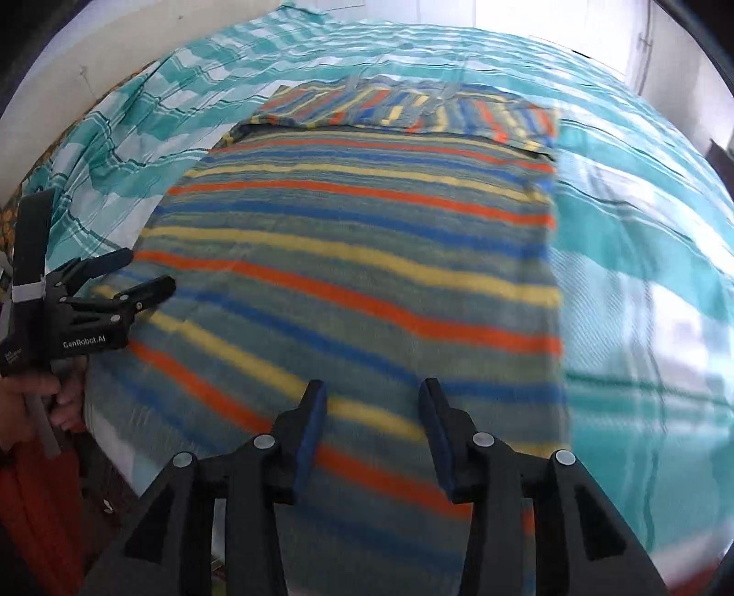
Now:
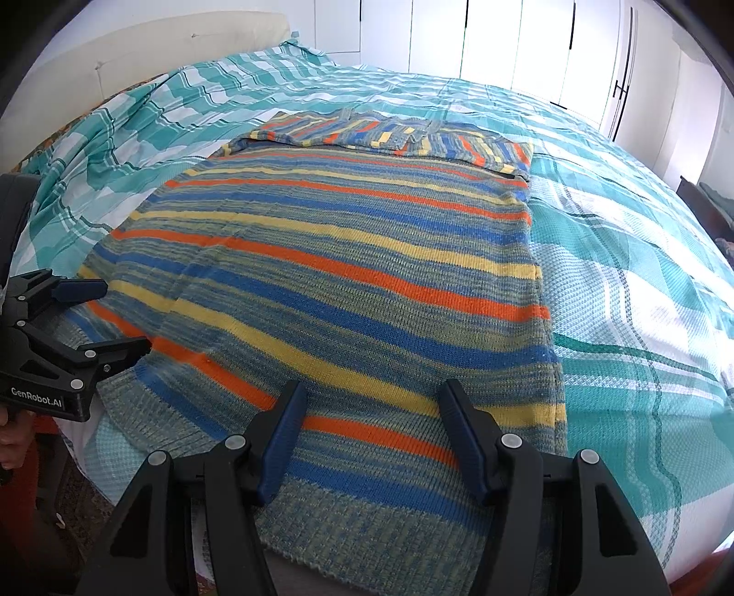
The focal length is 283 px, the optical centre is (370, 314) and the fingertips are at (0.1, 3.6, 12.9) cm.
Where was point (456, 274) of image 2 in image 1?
[471, 301]
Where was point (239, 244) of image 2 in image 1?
[246, 268]
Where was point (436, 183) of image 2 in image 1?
[453, 174]
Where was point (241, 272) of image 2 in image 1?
[250, 302]
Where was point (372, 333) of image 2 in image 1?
[382, 374]
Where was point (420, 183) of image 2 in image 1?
[435, 175]
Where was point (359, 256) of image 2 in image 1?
[369, 283]
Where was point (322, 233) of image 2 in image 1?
[331, 253]
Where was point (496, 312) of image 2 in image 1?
[510, 346]
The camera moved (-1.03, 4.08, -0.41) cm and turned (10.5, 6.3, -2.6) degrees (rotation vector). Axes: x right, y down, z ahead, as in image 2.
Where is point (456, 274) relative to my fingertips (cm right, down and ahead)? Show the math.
Match in image 1: (471, 301)
Lens distortion: small
Corrected for the turn = (471, 301) rotated by (-10.5, -6.3, 2.6) degrees = (437, 357)
Disparity in y = 357 - 274 = 83 px
Pixels from centre = 357 - 314 = 43 px
Depth = (focal length × move down - pixels from centre × move ahead) / disparity = (283 × 4.08 - 43 × (-0.41)) / 83 = (1154.64 - (-17.63)) / 83 = 1172.27 / 83 = 14.1 cm
Right of the camera ≈ 4.4 cm
Down from the camera ≈ -2.1 cm
From the fingertips = (right, down, depth) - fingertips = (4.4, -2.1, 14.1) - (0.1, 3.6, 12.9) = (4.3, -5.7, 1.2) cm
Is that point where the fingertips would close? no
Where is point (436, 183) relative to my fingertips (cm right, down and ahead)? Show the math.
Match in image 1: (453, 174)
Lens distortion: large, but it has little effect on this depth
Corrected for the turn = (453, 174) rotated by (-10.5, -6.3, 2.6) degrees = (420, 239)
Disparity in y = 239 - 183 = 56 px
Pixels from centre = 239 - 314 = -75 px
Depth = (focal length × move down - pixels from centre × move ahead) / disparity = (283 × 4.08 - (-75) × (-0.41)) / 56 = (1154.64 - 30.75) / 56 = 1123.89 / 56 = 20.1 cm
Right of the camera ≈ 5.2 cm
Down from the camera ≈ -10.4 cm
From the fingertips = (right, down, depth) - fingertips = (5.2, -10.4, 20.1) - (0.1, 3.6, 12.9) = (5.1, -14.0, 7.2) cm
Is that point where the fingertips would close? no
